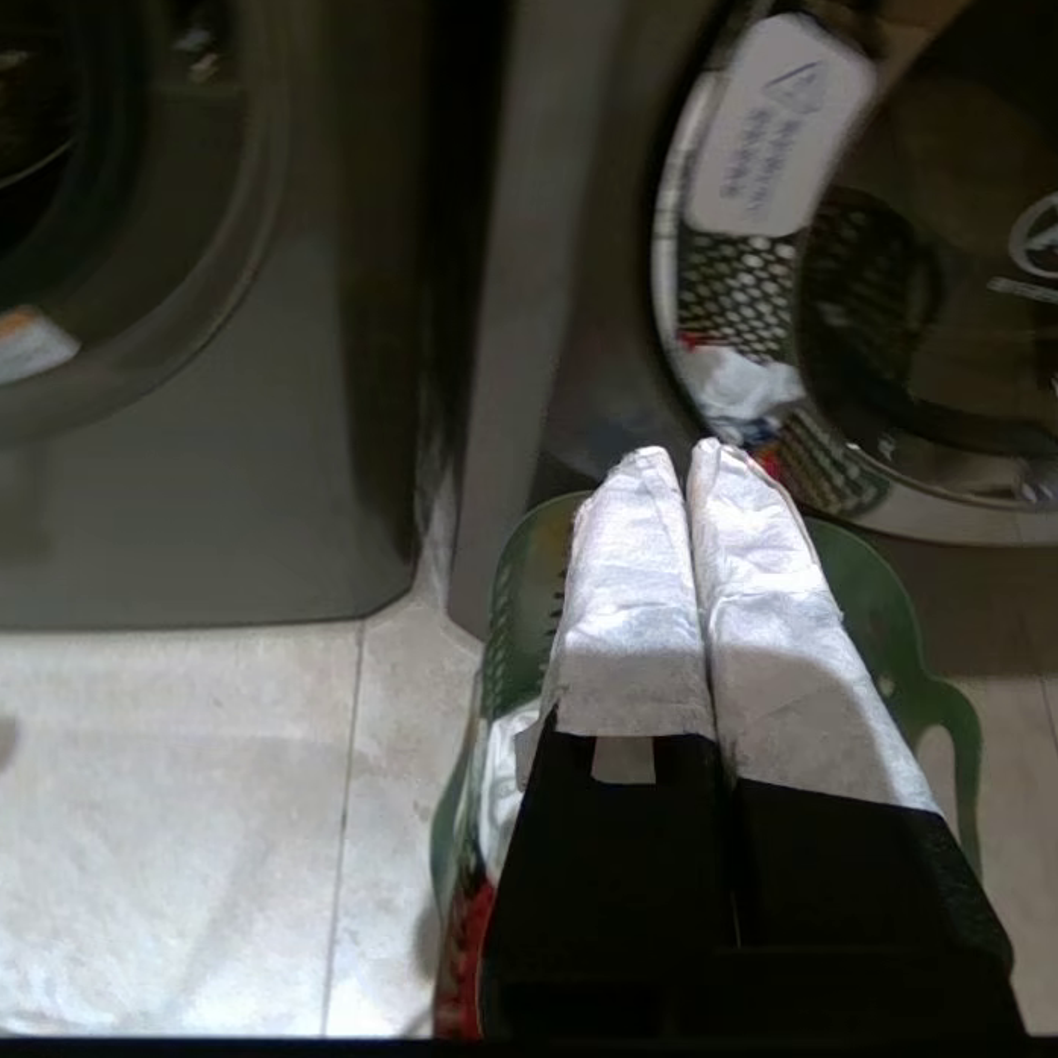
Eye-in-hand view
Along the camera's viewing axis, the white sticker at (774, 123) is 39 cm out.
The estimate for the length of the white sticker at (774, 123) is 10 cm.
